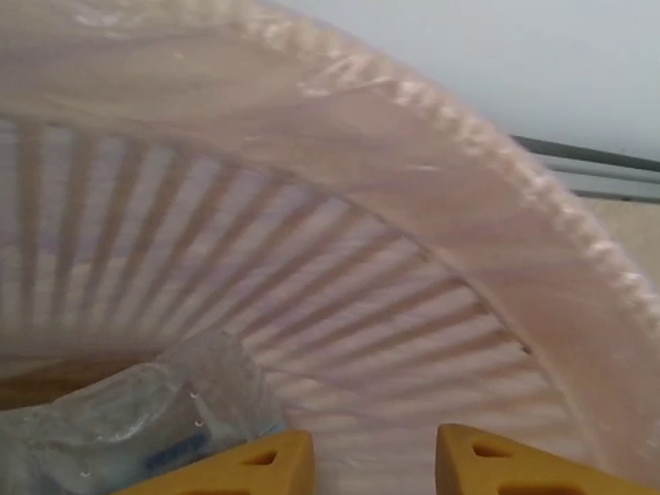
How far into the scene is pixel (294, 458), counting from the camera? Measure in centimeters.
7.9 centimeters from the camera.

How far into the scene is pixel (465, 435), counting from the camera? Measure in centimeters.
Roughly 8.3 centimeters from the viewpoint.

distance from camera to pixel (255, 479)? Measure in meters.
About 0.073 meters from the camera.

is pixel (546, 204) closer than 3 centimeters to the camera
no

